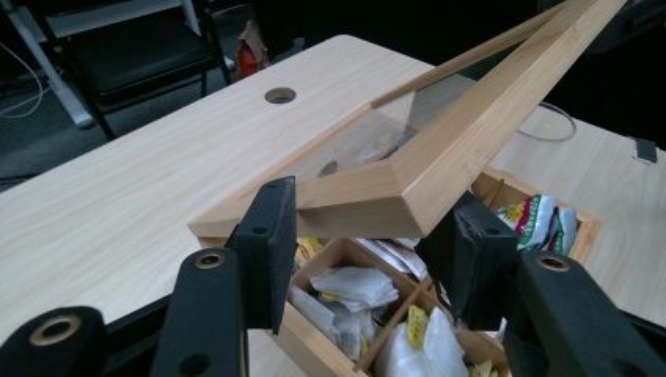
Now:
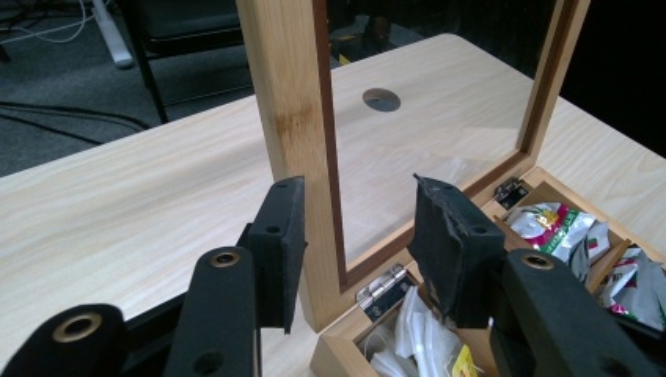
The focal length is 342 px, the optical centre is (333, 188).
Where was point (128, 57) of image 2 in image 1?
[87, 117]
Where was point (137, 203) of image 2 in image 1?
[83, 204]
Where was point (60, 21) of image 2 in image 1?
[19, 98]
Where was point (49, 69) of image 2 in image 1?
[14, 143]
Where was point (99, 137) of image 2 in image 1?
hidden
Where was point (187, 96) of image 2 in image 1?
hidden
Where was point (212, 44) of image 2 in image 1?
[158, 88]
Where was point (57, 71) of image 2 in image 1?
[22, 143]
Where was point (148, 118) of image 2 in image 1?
hidden
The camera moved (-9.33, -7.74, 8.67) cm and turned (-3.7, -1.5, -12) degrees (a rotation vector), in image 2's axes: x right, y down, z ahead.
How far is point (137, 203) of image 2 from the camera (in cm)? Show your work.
In image 1: (83, 204)
Lens distortion: small
Corrected for the turn = (83, 204) rotated by (3.7, 1.5, 12) degrees = (100, 131)
Disparity in y = 131 - 203 = -72 px
Pixels from centre = 131 - 188 = -57 px
Depth = (focal length · move down - pixels from centre · move ahead) / disparity = (342 · (-7.74) - (-57) · 8.67) / (-72) = (-2647.08 - (-494.19)) / (-72) = -2152.89 / (-72) = 29.9 cm
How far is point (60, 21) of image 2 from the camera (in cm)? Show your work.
In image 1: (19, 98)
Lens distortion: small
Corrected for the turn = (19, 98) rotated by (3.7, 1.5, 12) degrees = (55, 13)
Disparity in y = 13 - 21 = -8 px, too small to triangulate
Depth by eye ≈ 156.5 cm
